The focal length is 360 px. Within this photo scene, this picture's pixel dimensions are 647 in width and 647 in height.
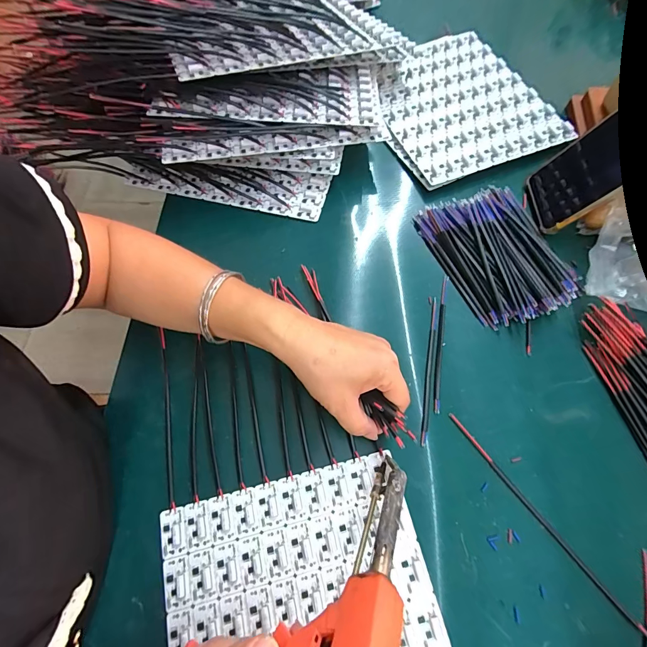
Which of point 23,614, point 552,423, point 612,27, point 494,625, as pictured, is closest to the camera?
point 23,614

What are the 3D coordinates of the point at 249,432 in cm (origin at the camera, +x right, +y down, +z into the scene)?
(-6.6, 9.8, 32.6)

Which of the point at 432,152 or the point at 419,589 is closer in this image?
the point at 419,589

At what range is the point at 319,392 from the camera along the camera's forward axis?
10.77 inches

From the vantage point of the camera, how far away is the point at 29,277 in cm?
19.8

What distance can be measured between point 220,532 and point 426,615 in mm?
167

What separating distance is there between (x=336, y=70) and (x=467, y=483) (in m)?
0.461

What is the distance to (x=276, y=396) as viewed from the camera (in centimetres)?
33.6

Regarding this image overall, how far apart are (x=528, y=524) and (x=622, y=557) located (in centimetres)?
7.2

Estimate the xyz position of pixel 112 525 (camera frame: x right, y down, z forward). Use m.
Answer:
(-0.173, 0.165, 0.296)

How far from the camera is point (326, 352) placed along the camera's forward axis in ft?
0.874

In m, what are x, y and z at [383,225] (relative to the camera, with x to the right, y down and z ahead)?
(0.067, -0.109, 0.402)

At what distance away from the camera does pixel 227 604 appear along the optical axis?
274mm

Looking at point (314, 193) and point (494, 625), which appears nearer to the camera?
point (494, 625)

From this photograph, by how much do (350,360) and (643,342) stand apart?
267mm

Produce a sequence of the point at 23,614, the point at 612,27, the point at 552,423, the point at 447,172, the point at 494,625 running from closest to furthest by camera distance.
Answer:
the point at 23,614 → the point at 494,625 → the point at 552,423 → the point at 447,172 → the point at 612,27

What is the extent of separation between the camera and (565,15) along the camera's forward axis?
0.613m

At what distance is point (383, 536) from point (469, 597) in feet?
0.356

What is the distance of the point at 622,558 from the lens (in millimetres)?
279

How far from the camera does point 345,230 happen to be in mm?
400

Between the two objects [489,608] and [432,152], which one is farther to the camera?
[432,152]

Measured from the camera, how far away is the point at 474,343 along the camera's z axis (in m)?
0.351

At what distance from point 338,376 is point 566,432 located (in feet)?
0.710
